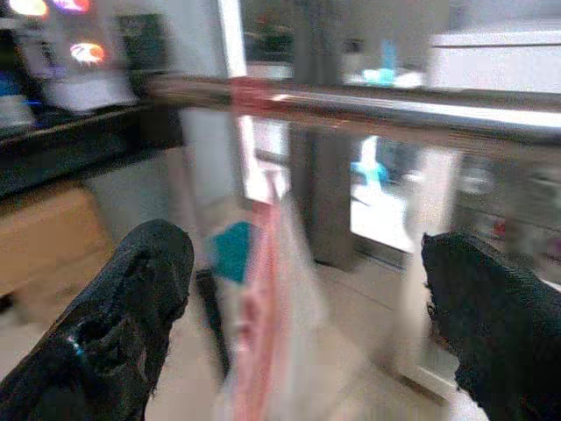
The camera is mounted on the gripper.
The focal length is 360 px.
Q1. distance camera point <430, 72>
Give it in inches.
A1. 22.9 in

Q2. Depth of point <539, 373> from the viewer in inches?
A2. 2.5 in

Q3. Report the depth value at point <436, 288>. Give it in inches.
A3. 3.8 in

Q4. What distance is point <472, 338> from the camera at in inches?
A4. 3.2 in

Q5. Is point <429, 372> less than 70 in away from where the picture was taken?
A5. yes

